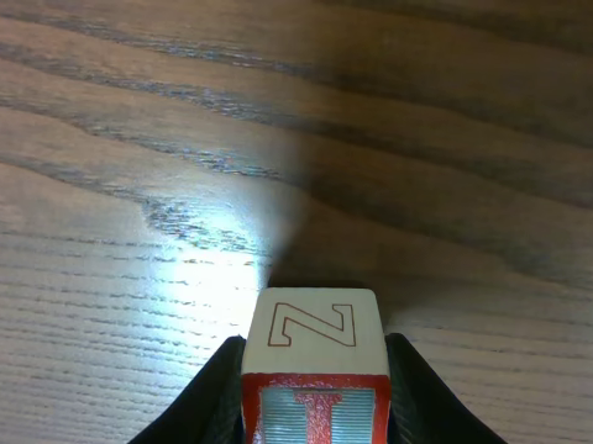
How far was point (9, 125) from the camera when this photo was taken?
101 mm

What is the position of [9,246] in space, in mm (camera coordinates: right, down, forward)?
(-80, 7, 113)

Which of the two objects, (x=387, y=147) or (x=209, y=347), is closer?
(x=387, y=147)

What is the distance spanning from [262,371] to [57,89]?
3.22 inches

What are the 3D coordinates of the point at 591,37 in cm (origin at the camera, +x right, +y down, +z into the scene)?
(6.2, -3.9, 8.2)

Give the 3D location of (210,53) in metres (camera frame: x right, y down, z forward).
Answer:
(-0.019, -0.038, 0.091)

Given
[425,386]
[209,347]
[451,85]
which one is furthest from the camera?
[209,347]

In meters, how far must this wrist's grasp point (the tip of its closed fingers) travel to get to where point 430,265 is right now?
0.04

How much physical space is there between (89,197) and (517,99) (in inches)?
4.20

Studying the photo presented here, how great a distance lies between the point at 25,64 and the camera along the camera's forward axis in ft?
0.32

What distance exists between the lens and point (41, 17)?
0.303 feet

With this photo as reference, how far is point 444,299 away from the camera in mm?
104

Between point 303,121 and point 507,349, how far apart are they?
8.2 cm

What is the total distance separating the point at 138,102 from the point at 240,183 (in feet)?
0.10

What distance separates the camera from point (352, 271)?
0.10 metres

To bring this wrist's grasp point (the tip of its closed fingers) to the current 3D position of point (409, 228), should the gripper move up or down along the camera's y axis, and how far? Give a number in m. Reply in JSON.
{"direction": "up", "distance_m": 0.033}

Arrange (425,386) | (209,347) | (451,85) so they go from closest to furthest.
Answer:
(425,386) < (451,85) < (209,347)

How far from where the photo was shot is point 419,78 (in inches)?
3.47

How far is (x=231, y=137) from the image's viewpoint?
9.7 centimetres

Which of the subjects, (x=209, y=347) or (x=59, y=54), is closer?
(x=59, y=54)

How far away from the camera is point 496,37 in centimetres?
8.4

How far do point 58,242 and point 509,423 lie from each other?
13.8 centimetres

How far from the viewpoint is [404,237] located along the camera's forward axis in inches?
3.94

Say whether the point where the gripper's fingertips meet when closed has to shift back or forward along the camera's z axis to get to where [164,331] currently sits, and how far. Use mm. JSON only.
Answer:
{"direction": "forward", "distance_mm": 22}

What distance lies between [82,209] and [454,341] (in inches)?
4.16

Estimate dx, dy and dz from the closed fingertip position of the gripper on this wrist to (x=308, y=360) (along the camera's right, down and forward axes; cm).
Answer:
(0.0, -0.8, -1.8)

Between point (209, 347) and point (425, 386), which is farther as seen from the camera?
point (209, 347)
